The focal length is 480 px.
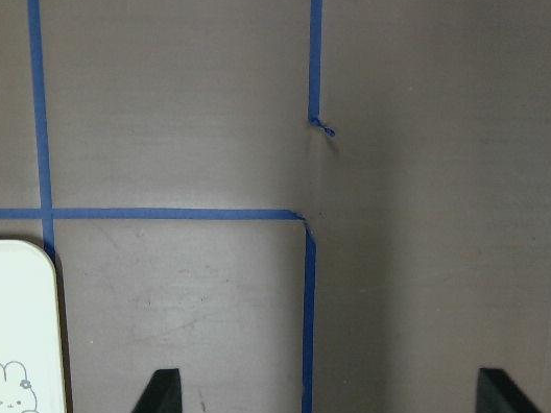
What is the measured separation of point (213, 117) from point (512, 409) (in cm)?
35.9

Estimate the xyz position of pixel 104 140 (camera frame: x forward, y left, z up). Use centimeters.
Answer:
(43.7, 15.1, 5.9)

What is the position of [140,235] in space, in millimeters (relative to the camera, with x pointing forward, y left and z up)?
(452, 124, -26)

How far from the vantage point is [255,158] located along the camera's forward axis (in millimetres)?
439

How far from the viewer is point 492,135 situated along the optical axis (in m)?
0.435

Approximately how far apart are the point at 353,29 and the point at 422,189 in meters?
0.156

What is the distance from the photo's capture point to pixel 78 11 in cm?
41.9

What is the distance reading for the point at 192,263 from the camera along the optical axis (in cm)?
45.6

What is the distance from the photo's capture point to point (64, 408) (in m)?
0.476

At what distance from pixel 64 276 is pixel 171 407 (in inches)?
14.34

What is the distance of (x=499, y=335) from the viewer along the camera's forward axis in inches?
18.41

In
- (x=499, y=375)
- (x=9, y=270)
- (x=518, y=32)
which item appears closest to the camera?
(x=499, y=375)

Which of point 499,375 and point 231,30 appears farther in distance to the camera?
point 231,30

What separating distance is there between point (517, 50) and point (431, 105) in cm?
9.0

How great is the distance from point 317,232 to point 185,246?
0.124 m

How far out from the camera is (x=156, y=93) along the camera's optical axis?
43.0 centimetres

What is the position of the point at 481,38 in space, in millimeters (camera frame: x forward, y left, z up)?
(421, -182, 149)

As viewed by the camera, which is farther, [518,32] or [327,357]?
[327,357]

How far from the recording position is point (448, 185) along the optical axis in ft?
1.452

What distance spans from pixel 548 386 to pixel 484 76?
1.035ft

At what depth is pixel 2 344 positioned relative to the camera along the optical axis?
46.8 centimetres

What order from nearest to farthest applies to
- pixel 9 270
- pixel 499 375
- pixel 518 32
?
pixel 499 375, pixel 518 32, pixel 9 270

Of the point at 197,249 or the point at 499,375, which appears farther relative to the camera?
the point at 197,249
